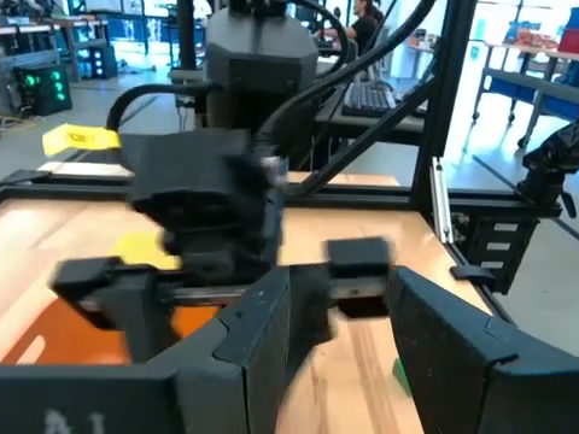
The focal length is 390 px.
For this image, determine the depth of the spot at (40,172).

736 millimetres

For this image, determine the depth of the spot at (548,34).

4047 millimetres

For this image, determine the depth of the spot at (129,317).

198 millimetres

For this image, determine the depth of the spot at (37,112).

4266 millimetres

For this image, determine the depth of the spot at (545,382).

44 millimetres

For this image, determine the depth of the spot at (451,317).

71 millimetres

